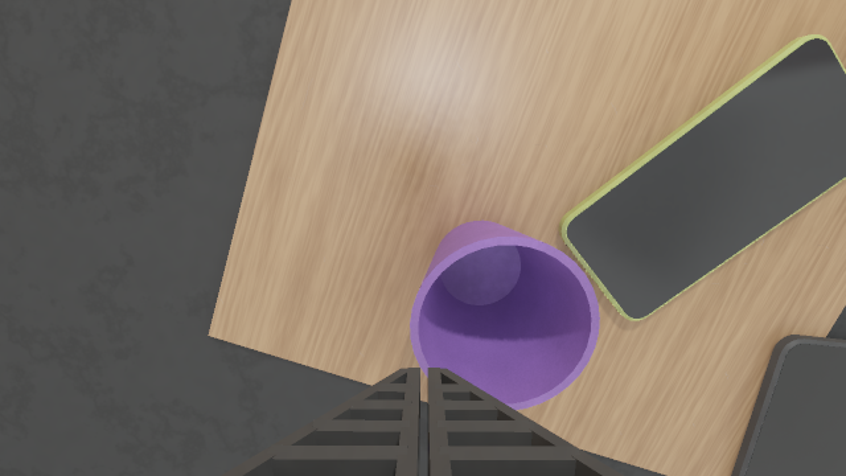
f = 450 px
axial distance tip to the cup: 0.118 meters
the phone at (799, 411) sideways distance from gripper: right by 0.205 meters
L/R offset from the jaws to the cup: right by 0.040 meters
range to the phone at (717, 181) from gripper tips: 0.192 meters
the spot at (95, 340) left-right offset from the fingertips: left by 0.181 meters
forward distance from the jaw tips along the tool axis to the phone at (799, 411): 0.127 meters
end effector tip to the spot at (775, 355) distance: 0.239 meters
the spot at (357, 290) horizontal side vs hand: left
